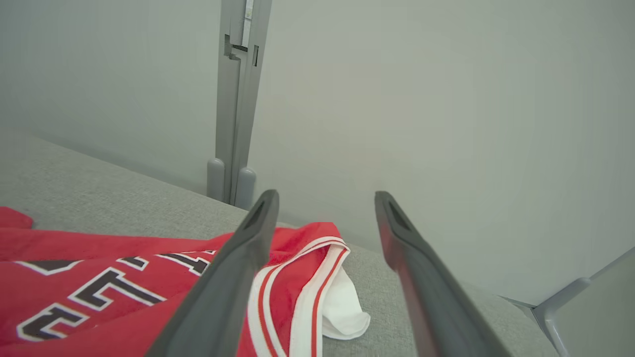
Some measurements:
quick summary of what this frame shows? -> A red jersey-like garment with white trim and lettering lies on a grey surface by pale panels, with two dark gripper fingers in front.
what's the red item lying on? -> It's lying on a grey fabric-like surface.
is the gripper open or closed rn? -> The gripper is open, with a clear gap between its two fingers.
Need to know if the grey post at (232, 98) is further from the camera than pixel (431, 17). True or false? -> true
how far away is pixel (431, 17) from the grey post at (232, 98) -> around 37.8 cm
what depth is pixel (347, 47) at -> around 41.7 cm
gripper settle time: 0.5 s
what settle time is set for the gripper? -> The gripper settle time is 0.5 s.
